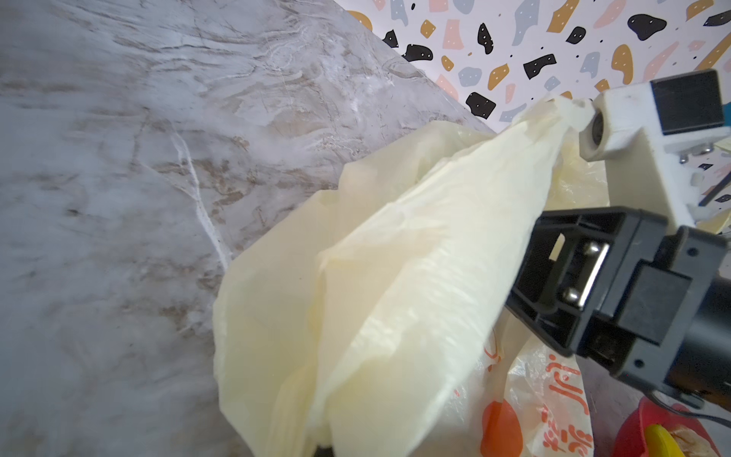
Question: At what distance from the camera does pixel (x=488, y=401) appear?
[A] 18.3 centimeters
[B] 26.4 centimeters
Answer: [A]

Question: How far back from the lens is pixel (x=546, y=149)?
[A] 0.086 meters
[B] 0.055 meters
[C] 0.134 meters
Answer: [A]

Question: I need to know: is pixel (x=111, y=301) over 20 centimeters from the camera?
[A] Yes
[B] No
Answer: [B]

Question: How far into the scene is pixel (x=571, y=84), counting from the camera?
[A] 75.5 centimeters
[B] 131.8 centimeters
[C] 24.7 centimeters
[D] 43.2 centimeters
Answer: [D]

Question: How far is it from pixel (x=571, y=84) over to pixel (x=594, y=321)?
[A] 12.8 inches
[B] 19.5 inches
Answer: [B]

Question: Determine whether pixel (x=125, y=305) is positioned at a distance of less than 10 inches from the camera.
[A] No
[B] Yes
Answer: [B]

